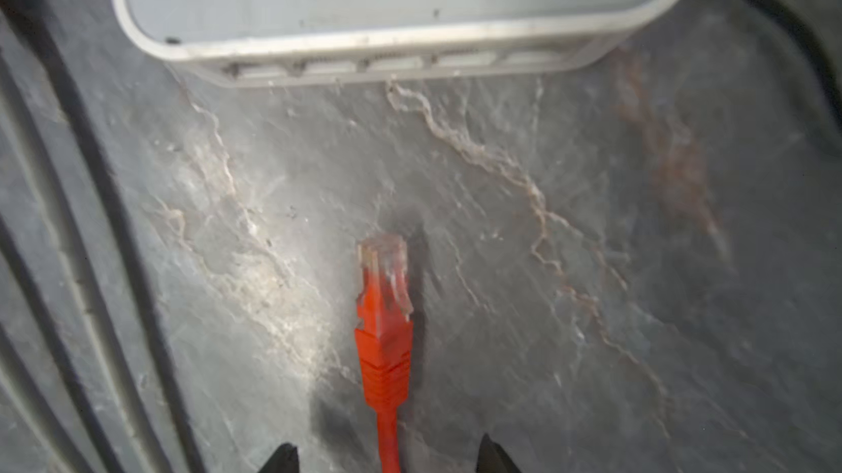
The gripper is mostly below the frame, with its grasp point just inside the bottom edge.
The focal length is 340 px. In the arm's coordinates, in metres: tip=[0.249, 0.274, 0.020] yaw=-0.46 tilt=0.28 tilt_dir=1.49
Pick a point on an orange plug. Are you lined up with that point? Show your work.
Orange plug: pixel (383, 337)
Where the gripper would land: (385, 444)
Error right in the picture ≈ 0.000 m
Error up in the picture ≈ 0.036 m
Picture right, in the arm's axes = (cos(yaw), sin(yaw)) = (cos(-0.46), sin(-0.46)) = (0.896, -0.444)
Picture up, in the arm's axes = (-sin(yaw), cos(yaw)) = (0.444, 0.896)
Move = error right * picture right + error up * picture up = 0.000 * (0.896, -0.444) + 0.036 * (0.444, 0.896) = (0.016, 0.032) m
New position = tip + move = (0.249, 0.274) + (0.016, 0.032) = (0.265, 0.306) m
Length of the move = sqrt(0.016^2 + 0.032^2) = 0.036 m
Lined up (within 0.02 m)? 0.036 >= 0.02, so no
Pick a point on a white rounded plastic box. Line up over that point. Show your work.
White rounded plastic box: pixel (245, 29)
Where the gripper would land: (385, 444)
Error right in the picture ≈ -0.025 m
Error up in the picture ≈ 0.097 m
Picture right, in the arm's axes = (cos(yaw), sin(yaw)) = (cos(-0.46), sin(-0.46)) = (0.896, -0.444)
Picture up, in the arm's axes = (-sin(yaw), cos(yaw)) = (0.444, 0.896)
Move = error right * picture right + error up * picture up = -0.025 * (0.896, -0.444) + 0.097 * (0.444, 0.896) = (0.021, 0.098) m
New position = tip + move = (0.249, 0.274) + (0.021, 0.098) = (0.270, 0.372) m
Length of the move = sqrt(0.021^2 + 0.098^2) = 0.100 m
Lined up to begin with (within 0.02 m)? 0.100 >= 0.02, so no
